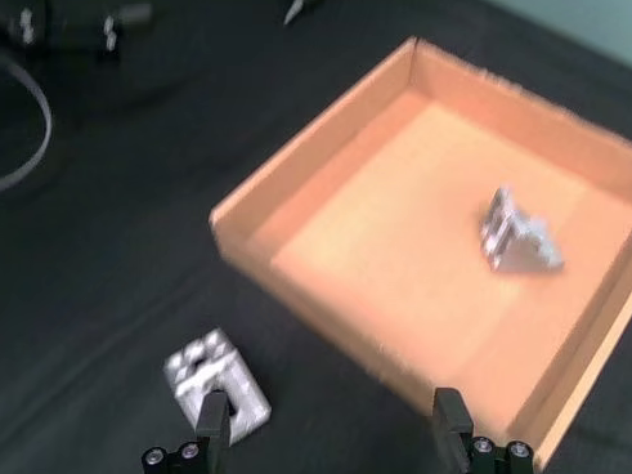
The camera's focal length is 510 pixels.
the box z-depth (cm)	26
width (the box) (cm)	20
